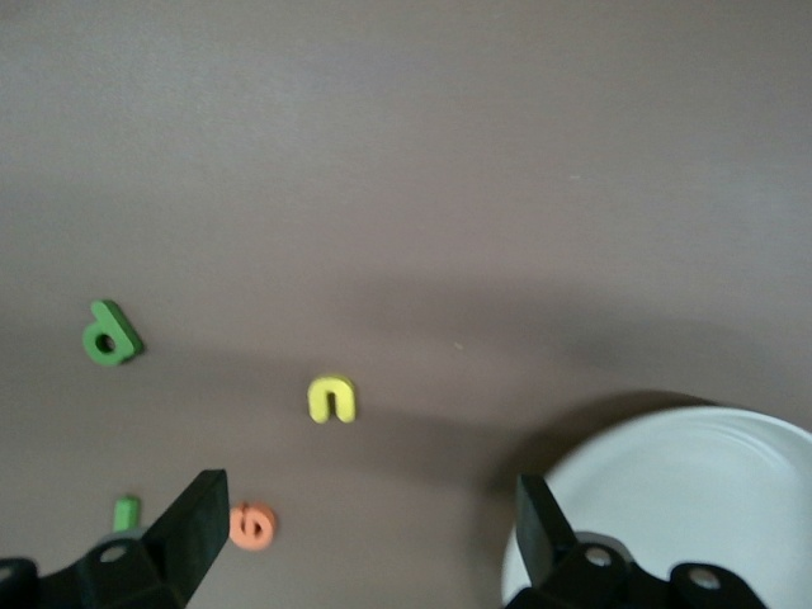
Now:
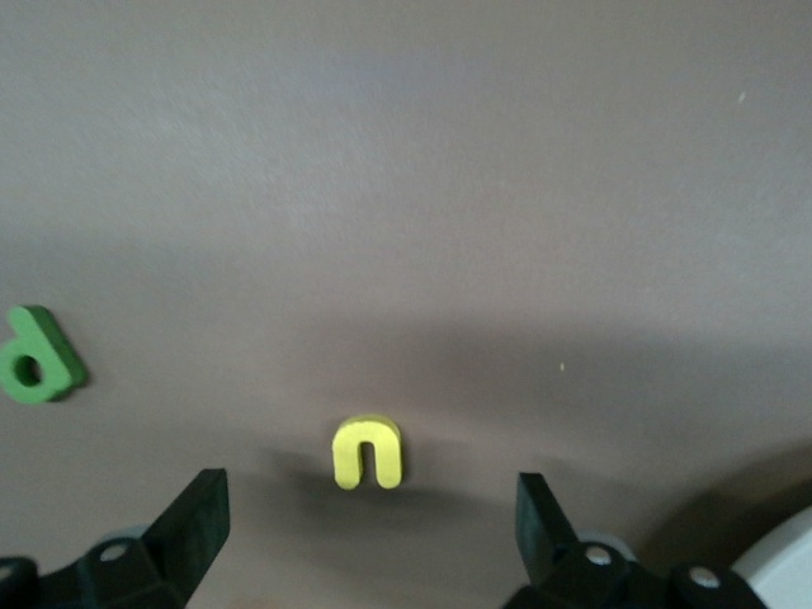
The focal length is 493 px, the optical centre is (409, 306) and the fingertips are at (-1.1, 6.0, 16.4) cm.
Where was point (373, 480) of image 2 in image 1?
[336, 417]
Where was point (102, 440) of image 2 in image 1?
[154, 390]
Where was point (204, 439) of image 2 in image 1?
[223, 389]
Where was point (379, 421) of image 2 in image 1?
[339, 379]
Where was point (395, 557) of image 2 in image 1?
[351, 465]
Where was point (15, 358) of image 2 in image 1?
[97, 335]
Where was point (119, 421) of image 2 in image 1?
[166, 377]
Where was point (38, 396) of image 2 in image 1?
[112, 360]
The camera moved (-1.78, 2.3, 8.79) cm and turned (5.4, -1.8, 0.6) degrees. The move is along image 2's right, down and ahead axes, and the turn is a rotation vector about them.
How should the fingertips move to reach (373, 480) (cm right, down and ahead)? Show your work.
Same point in image 1: (336, 417)
Lens distortion: small
With the camera's turn undone = (336, 417) rotated by (-5.4, 1.8, -0.6) degrees = (352, 467)
Disparity in x = 352 − 373 = -21 px
Pixels from centre = 352 − 409 = -57 px
Depth = (focal length × move right − pixels from centre × move ahead) / disparity = (493 × (-1.78) − (-57) × 8.79) / (-21) = (-877.54 − (-501.03)) / (-21) = -376.51 / (-21) = 17.9 cm
Right of the camera = (x − centre x) × depth / focal length = (373 − 409) × 17.9 / 493 = -1.3 cm
Down from the camera = (y − centre y) × depth / focal length = (480 − 306) × 17.9 / 493 = 6.3 cm
Offset = (right, down, depth) − fingertips = (-1.3, 6.3, 17.9) − (-1.1, 6.0, 16.4) = (-0.2, 0.3, 1.5) cm
Would the fingertips close on that exact spot? no
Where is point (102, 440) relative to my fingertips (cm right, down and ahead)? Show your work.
Same point in image 1: (154, 390)
Lens distortion: small
With the camera's turn undone = (154, 390) rotated by (-5.4, 1.8, -0.6) degrees = (169, 440)
Disparity in x = 169 − 102 = 67 px
Pixels from centre = 169 − 409 = -240 px
Depth = (focal length × move right − pixels from centre × move ahead) / disparity = (493 × (-1.78) − (-240) × 8.79) / 67 = (-877.54 − (-2109.6)) / 67 = 1232.06 / 67 = 18.4 cm
Right of the camera ≈ -11.6 cm
Down from the camera ≈ 5.1 cm
Offset = (right, down, depth) − fingertips = (-11.6, 5.1, 18.4) − (-1.1, 6.0, 16.4) = (-10.5, -0.9, 2.0) cm
Would the fingertips close on that exact spot? no
